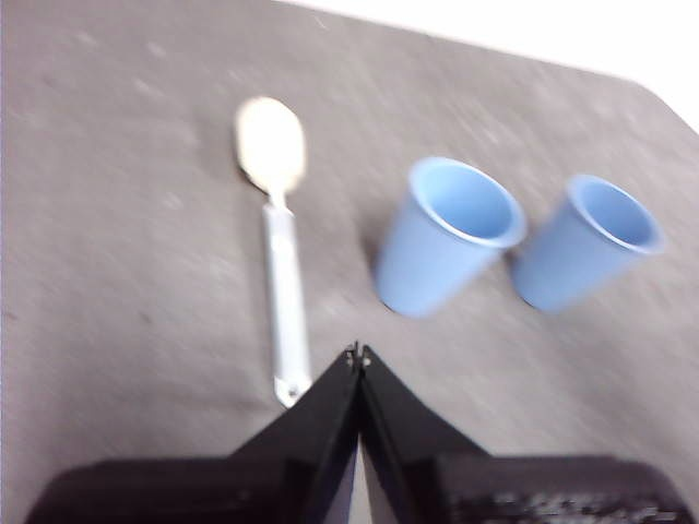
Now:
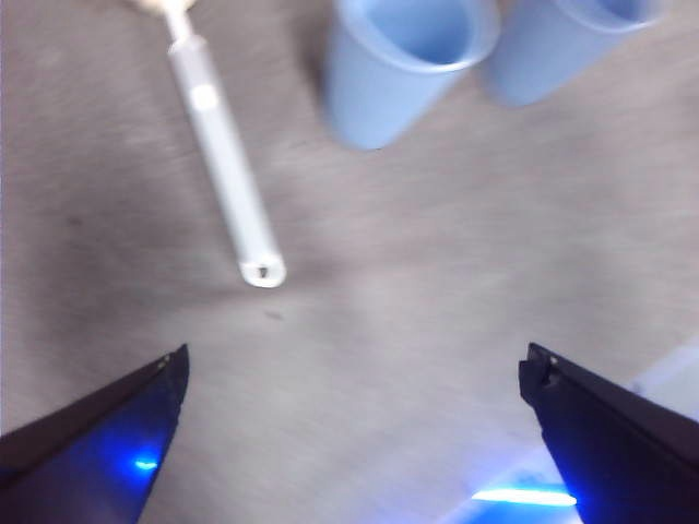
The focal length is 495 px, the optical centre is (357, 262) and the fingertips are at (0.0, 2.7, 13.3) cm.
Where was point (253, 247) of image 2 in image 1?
[291, 369]
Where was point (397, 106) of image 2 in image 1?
[440, 273]
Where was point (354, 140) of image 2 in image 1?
[394, 306]
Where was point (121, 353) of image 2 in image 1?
[144, 437]
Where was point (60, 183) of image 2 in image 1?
[146, 288]
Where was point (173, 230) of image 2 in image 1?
[224, 343]
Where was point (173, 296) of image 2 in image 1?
[208, 397]
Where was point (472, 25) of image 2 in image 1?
[511, 215]
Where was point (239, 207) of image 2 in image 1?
[287, 333]
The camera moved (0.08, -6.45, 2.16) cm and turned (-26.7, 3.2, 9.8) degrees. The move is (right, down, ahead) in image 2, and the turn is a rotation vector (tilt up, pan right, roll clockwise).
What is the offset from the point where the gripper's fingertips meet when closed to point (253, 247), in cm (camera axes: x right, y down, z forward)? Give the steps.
Match in image 1: (291, 369)
Lens distortion: small
Without the rotation = (291, 369) rotated by (26.7, -3.2, -9.8) degrees = (261, 147)
Parallax in y = 147 - 247 = -100 px
Pixels from centre = 147 - 262 = -115 px
Depth = (focal length × move down - pixels from centre × move ahead) / parallax = (495 × (-6.45) - (-115) × 2.16) / (-100) = (-3192.75 - (-248.4)) / (-100) = -2944.35 / (-100) = 29.4 cm
Right of the camera = (x - centre x) × depth / focal length = (253 - 357) × 29.4 / 495 = -6.2 cm
Down from the camera = (y - centre y) × depth / focal length = (247 - 262) × 29.4 / 495 = -0.9 cm
From the fingertips = (right, down, depth) - fingertips = (-6.2, -0.9, 29.4) - (0.0, 2.7, 13.3) = (-6.2, -3.6, 16.1) cm
Between the fingers? no
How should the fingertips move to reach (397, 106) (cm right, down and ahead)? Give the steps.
Match in image 1: (440, 273)
Lens distortion: small
Without the rotation = (440, 273) rotated by (26.7, -3.2, -9.8) degrees = (398, 15)
Parallax in y = 15 - 106 = -91 px
Pixels from centre = 15 - 262 = -247 px
Depth = (focal length × move down - pixels from centre × move ahead) / parallax = (495 × (-6.45) - (-247) × 2.16) / (-91) = (-3192.75 - (-533.52)) / (-91) = -2659.23 / (-91) = 29.2 cm
Right of the camera = (x - centre x) × depth / focal length = (397 - 357) × 29.2 / 495 = 2.4 cm
Down from the camera = (y - centre y) × depth / focal length = (106 - 262) × 29.2 / 495 = -9.2 cm
From the fingertips = (right, down, depth) - fingertips = (2.4, -9.2, 29.2) - (0.0, 2.7, 13.3) = (2.4, -11.9, 15.9) cm
Between the fingers? no
